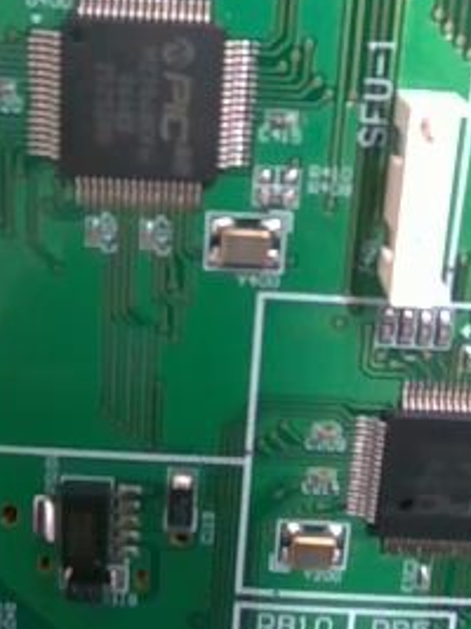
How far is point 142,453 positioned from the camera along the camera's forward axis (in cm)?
6.6

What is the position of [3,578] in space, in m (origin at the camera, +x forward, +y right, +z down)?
(0.070, -0.017, 0.019)

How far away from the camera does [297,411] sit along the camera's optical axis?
6.5cm

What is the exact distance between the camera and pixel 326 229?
6.0cm

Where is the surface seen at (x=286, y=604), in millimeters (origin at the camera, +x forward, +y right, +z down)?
(71, 4, 21)

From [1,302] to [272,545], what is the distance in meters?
0.026

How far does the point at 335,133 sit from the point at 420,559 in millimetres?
32

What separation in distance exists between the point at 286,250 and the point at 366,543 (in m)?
0.023

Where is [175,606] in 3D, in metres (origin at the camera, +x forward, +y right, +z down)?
(0.071, -0.004, 0.021)

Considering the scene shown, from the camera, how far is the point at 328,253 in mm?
60

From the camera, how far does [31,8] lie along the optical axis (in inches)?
2.13

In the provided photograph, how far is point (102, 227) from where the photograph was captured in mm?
60

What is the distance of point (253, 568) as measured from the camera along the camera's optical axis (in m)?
0.070

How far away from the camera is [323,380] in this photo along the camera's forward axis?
0.064 meters

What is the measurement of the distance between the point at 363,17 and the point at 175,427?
30 mm

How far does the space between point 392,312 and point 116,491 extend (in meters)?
0.023

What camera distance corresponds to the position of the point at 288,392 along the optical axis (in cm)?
6.4
